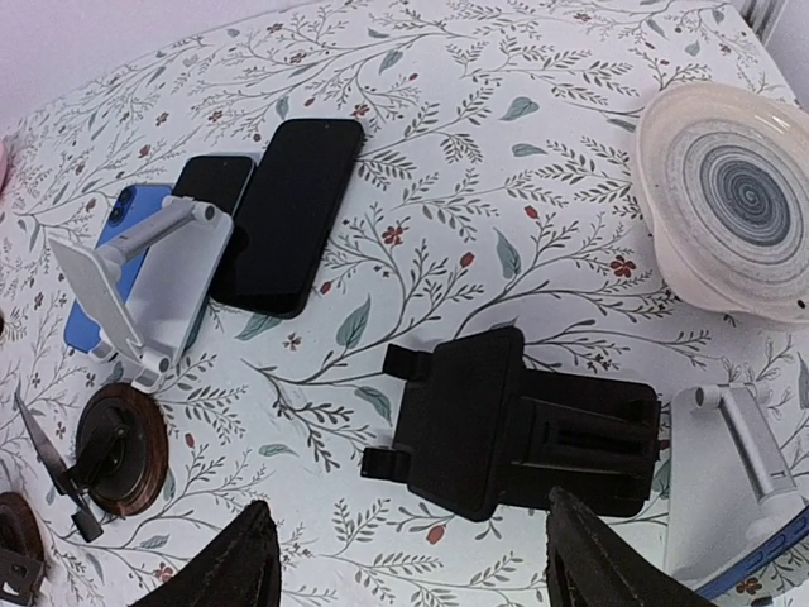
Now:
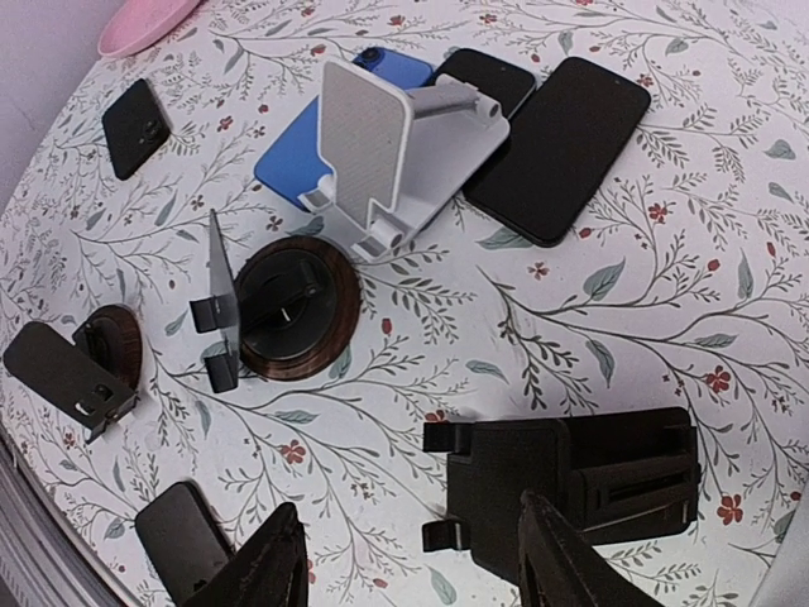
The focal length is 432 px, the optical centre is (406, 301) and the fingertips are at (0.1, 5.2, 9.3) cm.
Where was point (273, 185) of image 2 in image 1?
[79, 346]
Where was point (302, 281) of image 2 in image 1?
[111, 426]
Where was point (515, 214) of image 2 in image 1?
[256, 298]
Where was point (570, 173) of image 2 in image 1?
[296, 238]
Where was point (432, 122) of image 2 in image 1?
[169, 241]
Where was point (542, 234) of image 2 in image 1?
[282, 308]
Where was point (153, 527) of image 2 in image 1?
out of view
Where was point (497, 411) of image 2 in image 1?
[298, 484]
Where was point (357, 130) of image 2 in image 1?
[88, 288]
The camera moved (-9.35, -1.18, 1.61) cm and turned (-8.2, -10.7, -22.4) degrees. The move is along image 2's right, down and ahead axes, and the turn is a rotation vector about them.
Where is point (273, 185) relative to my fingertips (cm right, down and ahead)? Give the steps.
Match in image 1: (79, 346)
Lens distortion: too large to triangulate
Depth by eye ≈ 28.9 cm
Right of the camera ≈ -9.4 cm
Down from the camera ≈ -8.2 cm
Offset = (right, down, depth) - fingertips = (-9.4, -8.2, 28.9) - (0.1, 5.2, 9.3) = (-9.5, -13.4, 19.6) cm
Would the fingertips close on that exact spot? no
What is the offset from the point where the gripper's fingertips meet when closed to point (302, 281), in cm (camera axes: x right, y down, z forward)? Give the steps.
Match in image 1: (111, 426)
Lens distortion: too large to triangulate
Depth by eye ≈ 24.1 cm
Right of the camera = (x - centre x) × depth / focal length = (302 - 406) × 24.1 / 432 = -5.8 cm
Down from the camera = (y - centre y) × depth / focal length = (281 - 301) × 24.1 / 432 = -1.1 cm
Offset = (right, down, depth) - fingertips = (-5.8, -1.1, 24.1) - (0.1, 5.2, 9.3) = (-5.9, -6.3, 14.8) cm
Would the fingertips close on that exact spot? no
